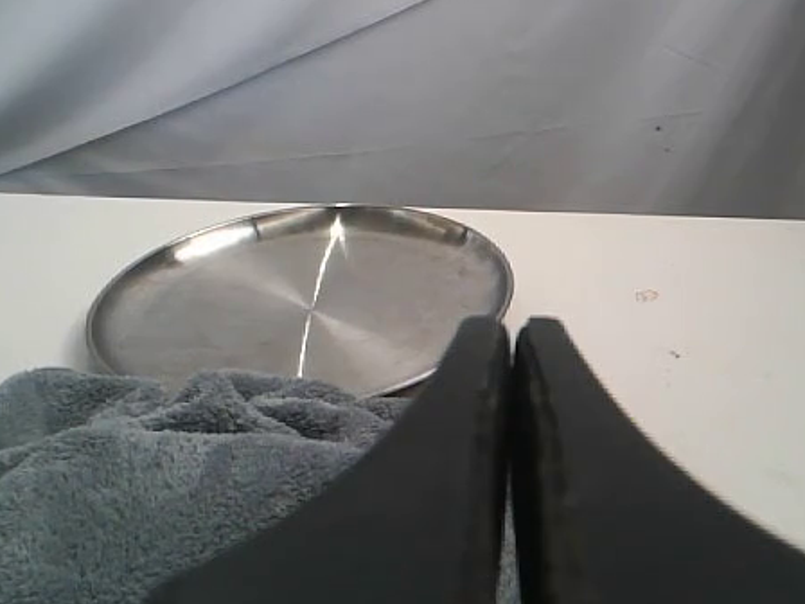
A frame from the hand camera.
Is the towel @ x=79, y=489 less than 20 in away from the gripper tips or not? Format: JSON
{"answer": true}

